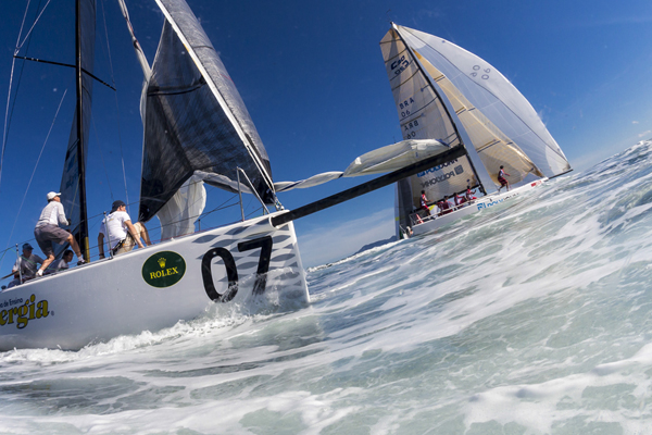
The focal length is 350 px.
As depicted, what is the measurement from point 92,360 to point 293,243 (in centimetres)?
235

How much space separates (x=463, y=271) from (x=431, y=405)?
8.57 feet

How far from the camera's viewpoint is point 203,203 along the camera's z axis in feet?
21.5

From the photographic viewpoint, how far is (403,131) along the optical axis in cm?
1541

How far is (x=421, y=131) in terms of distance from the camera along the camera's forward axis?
581 inches

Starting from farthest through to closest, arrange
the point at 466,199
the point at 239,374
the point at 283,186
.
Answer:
the point at 466,199 → the point at 283,186 → the point at 239,374

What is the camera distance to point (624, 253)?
6.90 feet

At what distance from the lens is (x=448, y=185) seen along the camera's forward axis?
49.1ft

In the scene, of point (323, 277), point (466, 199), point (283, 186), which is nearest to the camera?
point (283, 186)

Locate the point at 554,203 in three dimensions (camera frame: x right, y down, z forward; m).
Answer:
(3.85, -0.23, 5.83)

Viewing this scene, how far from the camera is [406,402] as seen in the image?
129cm

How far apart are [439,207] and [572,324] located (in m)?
13.8

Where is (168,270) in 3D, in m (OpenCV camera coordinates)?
(-1.83, 0.61, 4.03)

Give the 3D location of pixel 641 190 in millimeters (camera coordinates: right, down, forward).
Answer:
(3109, -262, 3410)

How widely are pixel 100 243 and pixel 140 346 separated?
5.80 ft

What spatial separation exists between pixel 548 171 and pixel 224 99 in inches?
583

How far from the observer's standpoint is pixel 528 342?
1488 mm

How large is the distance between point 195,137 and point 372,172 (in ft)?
8.83

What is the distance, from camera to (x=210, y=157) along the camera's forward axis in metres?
4.94

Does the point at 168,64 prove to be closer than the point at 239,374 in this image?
No

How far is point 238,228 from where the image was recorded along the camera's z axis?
13.2 feet

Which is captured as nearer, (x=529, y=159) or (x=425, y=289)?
(x=425, y=289)

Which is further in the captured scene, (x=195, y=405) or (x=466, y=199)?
(x=466, y=199)
